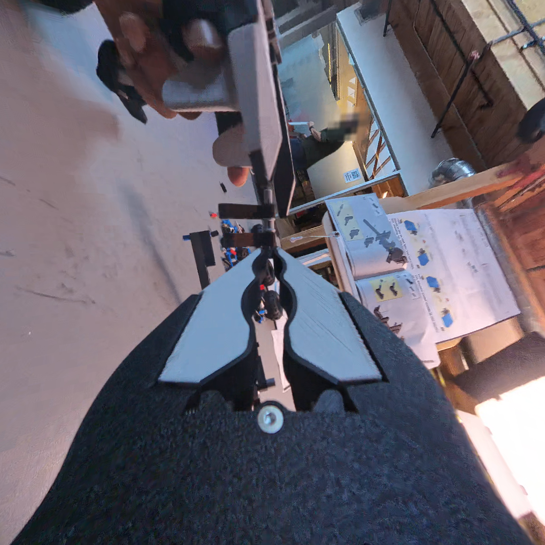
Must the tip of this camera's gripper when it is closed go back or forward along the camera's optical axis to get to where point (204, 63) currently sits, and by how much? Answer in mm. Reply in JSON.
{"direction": "back", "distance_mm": 38}

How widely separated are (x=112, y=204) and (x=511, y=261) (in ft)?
12.065

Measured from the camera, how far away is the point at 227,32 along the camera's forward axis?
0.327 ft

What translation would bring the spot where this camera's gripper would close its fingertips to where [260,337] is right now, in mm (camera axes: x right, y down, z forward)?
(-19, 118, 208)

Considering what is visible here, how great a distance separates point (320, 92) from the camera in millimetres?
4665

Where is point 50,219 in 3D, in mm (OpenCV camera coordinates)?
(-119, -28, 123)

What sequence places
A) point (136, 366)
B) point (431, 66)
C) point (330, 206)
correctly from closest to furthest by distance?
point (136, 366)
point (330, 206)
point (431, 66)

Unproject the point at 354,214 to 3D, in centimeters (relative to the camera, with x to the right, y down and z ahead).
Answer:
(17.9, -12.7, 49.9)

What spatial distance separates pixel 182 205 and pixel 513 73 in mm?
4052

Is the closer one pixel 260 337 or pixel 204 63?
pixel 204 63

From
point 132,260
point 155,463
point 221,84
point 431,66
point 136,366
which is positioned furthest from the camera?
point 431,66

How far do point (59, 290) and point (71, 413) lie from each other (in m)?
0.060

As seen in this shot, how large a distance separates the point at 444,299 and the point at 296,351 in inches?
21.10

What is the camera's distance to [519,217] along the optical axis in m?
3.161

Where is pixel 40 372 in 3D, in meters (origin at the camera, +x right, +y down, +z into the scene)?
(-0.103, 0.044, 0.101)

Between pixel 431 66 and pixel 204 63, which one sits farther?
pixel 431 66

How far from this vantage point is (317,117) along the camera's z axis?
4595mm

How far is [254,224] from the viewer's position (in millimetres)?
519

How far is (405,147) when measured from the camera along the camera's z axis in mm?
3922

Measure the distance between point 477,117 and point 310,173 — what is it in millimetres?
2536

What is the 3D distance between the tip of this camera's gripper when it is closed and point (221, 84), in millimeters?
91

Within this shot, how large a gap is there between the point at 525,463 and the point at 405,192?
4146 mm

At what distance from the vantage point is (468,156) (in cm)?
356.8

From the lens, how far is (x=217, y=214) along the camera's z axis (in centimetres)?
33.6

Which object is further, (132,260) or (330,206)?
(330,206)

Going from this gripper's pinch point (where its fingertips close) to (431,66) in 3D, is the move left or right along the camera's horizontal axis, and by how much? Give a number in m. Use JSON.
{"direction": "right", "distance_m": 2.746}

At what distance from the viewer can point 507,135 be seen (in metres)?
2.975
